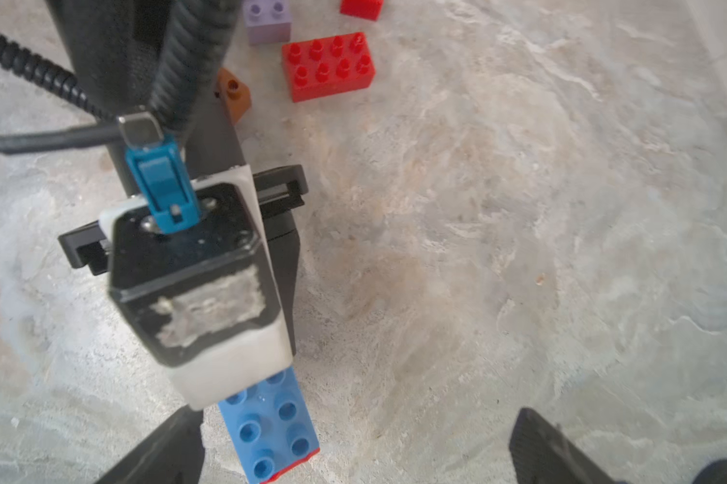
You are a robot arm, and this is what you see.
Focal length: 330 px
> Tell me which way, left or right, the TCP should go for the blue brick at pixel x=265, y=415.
Left.
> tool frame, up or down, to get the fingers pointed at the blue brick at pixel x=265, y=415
Down.
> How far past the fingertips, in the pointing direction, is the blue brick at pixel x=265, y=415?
~4.8 cm.
